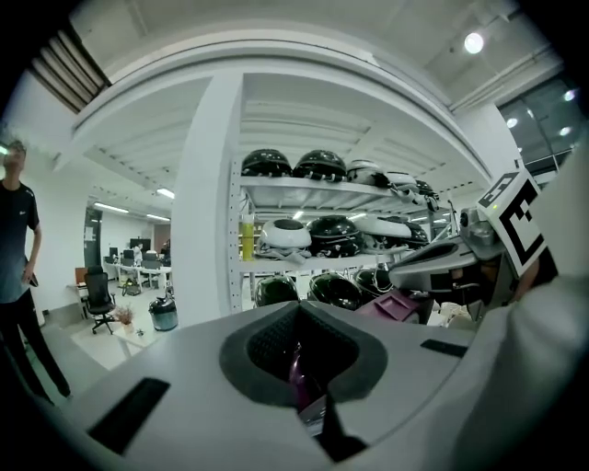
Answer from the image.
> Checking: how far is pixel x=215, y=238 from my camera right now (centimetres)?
51.2
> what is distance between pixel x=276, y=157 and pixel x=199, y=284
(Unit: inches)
27.7
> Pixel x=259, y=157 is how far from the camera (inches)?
24.9
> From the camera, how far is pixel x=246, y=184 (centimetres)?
63.8
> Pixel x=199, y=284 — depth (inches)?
18.9
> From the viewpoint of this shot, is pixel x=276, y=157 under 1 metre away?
Yes.
